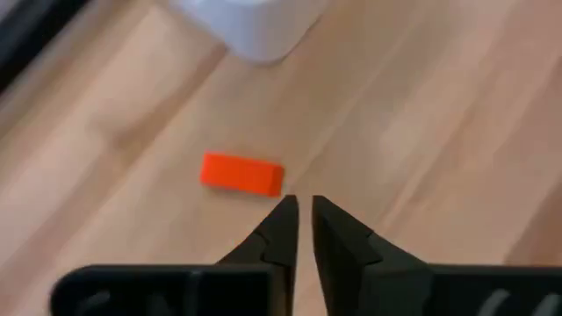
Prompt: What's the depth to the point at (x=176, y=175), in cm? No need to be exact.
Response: 18 centimetres

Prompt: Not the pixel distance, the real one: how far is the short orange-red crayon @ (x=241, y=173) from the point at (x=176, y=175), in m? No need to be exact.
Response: 0.04 metres

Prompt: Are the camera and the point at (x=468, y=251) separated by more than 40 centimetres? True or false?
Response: false

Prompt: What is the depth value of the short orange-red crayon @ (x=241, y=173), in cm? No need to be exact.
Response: 18 centimetres

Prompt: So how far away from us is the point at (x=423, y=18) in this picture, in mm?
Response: 193 millimetres

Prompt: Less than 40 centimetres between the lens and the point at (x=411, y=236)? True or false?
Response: true

